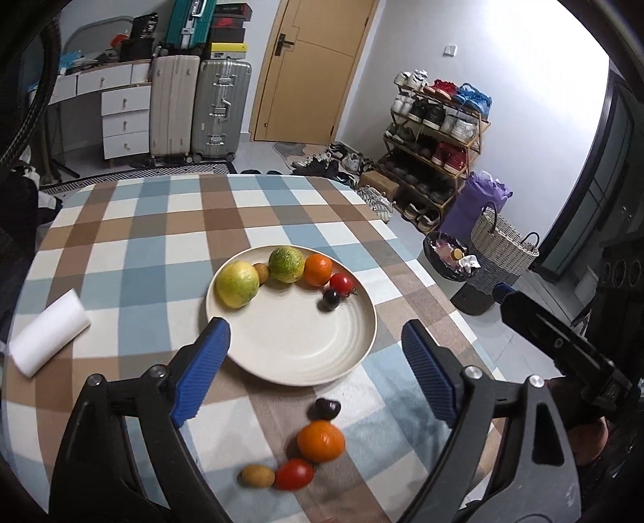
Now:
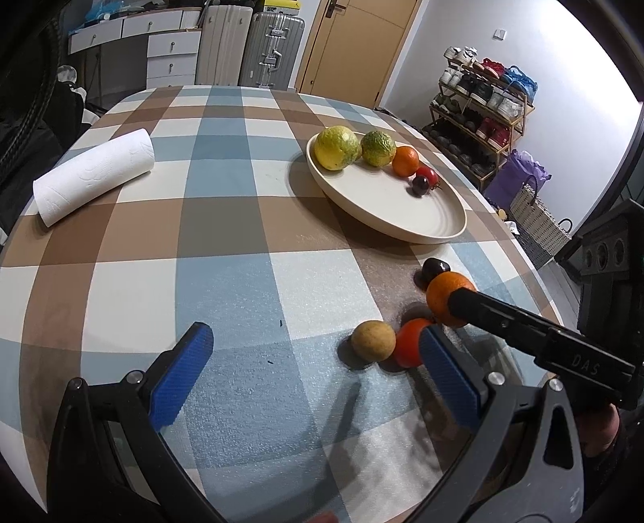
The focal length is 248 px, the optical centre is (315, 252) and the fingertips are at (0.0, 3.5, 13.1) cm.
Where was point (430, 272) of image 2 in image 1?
[320, 412]
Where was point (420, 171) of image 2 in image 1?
[334, 279]
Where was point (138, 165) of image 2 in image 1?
[79, 326]
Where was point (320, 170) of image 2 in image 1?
[224, 311]
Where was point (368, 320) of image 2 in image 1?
[252, 465]
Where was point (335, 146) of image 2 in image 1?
[233, 287]
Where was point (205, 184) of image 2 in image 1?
[132, 340]
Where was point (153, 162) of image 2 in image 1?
[89, 320]
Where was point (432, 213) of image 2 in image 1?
[343, 327]
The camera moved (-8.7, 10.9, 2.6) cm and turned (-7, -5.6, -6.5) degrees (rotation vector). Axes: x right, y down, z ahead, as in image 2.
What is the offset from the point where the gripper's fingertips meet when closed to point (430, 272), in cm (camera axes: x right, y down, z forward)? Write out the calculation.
Same point in image 1: (320, 412)
Lens distortion: too large to triangulate
Depth ≈ 18.7 cm
Right of the camera ≈ 9.4 cm
Down from the camera ≈ 1.7 cm
Offset = (right, down, depth) - fingertips = (9.4, 1.7, 18.7) - (0.0, 3.5, 13.1) = (9.4, -1.8, 5.6) cm
Would the fingertips close on that exact spot? no
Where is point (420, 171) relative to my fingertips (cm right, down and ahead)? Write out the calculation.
Same point in image 1: (334, 279)
Lens distortion: too large to triangulate
Depth ≈ 29.1 cm
Right of the camera ≈ 13.7 cm
Down from the camera ≈ -10.5 cm
Offset = (right, down, depth) - fingertips = (13.7, -10.5, 29.1) - (0.0, 3.5, 13.1) = (13.7, -14.0, 16.0) cm
Would the fingertips close on that exact spot? no
